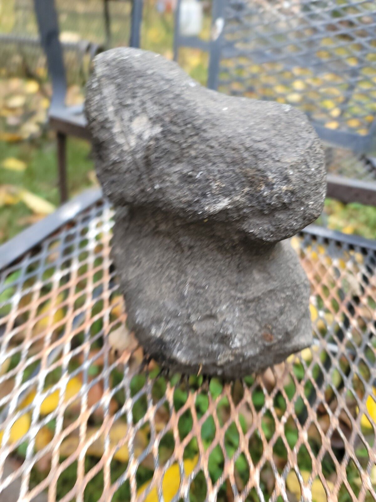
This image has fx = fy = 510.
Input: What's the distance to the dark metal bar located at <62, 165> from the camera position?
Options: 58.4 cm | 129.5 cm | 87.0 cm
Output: 87.0 cm
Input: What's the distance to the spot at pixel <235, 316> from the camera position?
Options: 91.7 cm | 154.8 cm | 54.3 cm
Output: 54.3 cm
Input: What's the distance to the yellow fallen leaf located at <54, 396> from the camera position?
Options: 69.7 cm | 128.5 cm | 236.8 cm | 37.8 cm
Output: 69.7 cm
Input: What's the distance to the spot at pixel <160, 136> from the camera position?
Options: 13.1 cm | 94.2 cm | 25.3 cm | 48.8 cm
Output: 48.8 cm
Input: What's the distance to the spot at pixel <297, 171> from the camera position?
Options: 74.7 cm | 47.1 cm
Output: 47.1 cm
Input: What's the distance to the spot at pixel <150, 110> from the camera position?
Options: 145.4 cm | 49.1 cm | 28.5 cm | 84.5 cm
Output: 49.1 cm
